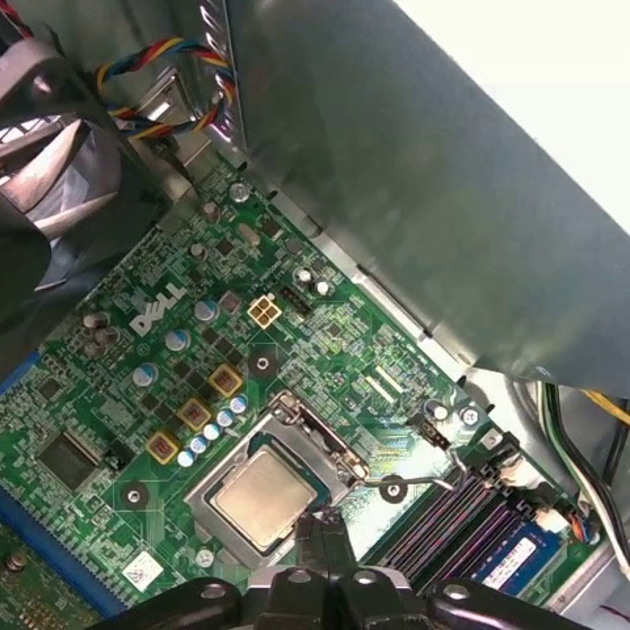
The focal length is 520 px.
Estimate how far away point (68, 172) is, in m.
0.154
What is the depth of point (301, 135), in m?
0.151
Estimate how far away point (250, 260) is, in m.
0.215
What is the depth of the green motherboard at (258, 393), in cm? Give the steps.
Real size ≈ 16.2 cm
Edges: (80, 565), (364, 292)
Size in pixels = √((364 − 80)² + (565 − 292)²) = 394 px
Depth = focal length × real size / size in pixels = 520 × 16.2 / 394 = 21.4 cm
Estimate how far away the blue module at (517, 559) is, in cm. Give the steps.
Real size ≈ 1.9 cm
Edges: (499, 543), (535, 576)
Size in pixels = √((535 − 499)² + (576 − 543)²) = 49 px
Depth = focal length × real size / size in pixels = 520 × 1.9 / 49 = 20.2 cm
